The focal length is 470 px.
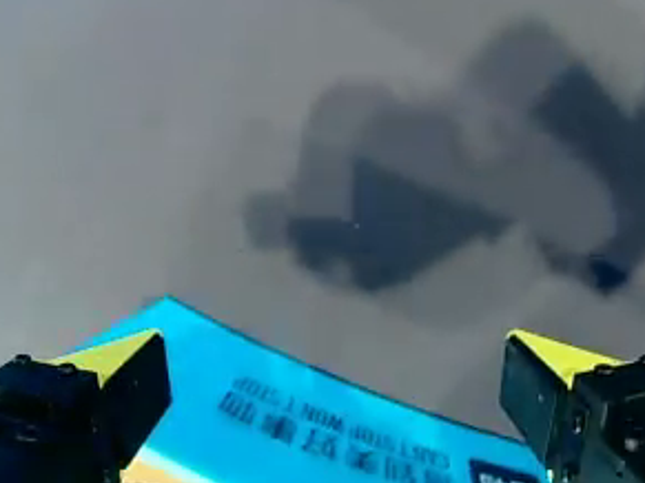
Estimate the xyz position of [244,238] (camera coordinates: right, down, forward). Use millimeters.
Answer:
(-51, -2, 306)

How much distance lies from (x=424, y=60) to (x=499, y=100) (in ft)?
0.177

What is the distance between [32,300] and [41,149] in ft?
0.421

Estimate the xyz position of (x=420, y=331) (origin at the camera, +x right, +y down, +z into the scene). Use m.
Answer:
(0.063, 0.060, 0.302)

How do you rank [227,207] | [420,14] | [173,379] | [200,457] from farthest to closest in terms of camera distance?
[227,207], [420,14], [173,379], [200,457]

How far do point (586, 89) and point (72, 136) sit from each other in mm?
367

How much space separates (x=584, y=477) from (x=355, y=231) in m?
0.233

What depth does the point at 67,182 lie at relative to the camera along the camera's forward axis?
0.319 metres

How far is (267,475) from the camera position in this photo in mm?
201

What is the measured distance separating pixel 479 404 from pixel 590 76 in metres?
0.236

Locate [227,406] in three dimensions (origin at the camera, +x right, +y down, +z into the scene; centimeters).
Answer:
(-5.1, 9.0, 23.9)

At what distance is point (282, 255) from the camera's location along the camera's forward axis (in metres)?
0.305

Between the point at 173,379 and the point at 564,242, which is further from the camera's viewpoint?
the point at 564,242

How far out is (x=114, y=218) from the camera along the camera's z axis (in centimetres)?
31.8

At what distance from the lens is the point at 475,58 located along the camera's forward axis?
26.5 cm

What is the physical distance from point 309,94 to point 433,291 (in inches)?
5.85

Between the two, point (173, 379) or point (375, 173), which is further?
point (375, 173)

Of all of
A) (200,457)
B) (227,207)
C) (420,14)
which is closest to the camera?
(200,457)

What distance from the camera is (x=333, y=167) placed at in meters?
0.290

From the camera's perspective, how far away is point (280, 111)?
287 mm

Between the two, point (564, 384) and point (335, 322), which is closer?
point (564, 384)

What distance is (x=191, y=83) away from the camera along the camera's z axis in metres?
0.292

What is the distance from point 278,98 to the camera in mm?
286
